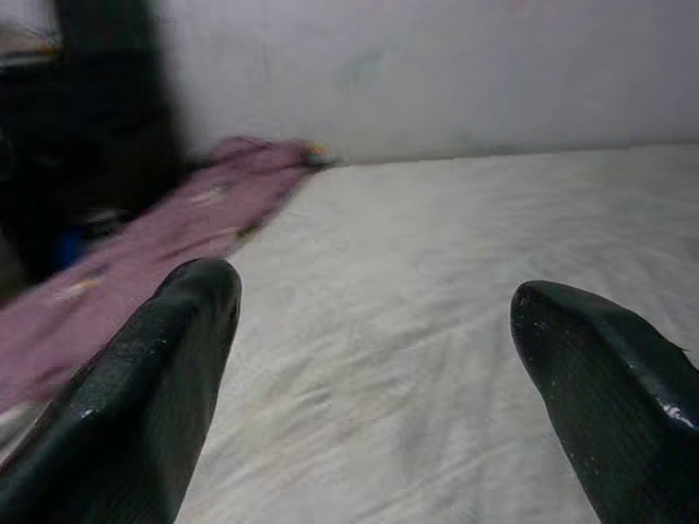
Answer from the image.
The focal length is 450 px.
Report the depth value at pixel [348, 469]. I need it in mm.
478 millimetres
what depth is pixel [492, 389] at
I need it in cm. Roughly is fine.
57 centimetres
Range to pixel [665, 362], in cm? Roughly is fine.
6 centimetres
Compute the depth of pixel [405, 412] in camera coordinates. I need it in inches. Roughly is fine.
21 inches
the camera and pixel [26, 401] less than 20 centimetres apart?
no
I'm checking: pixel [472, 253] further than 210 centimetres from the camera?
no
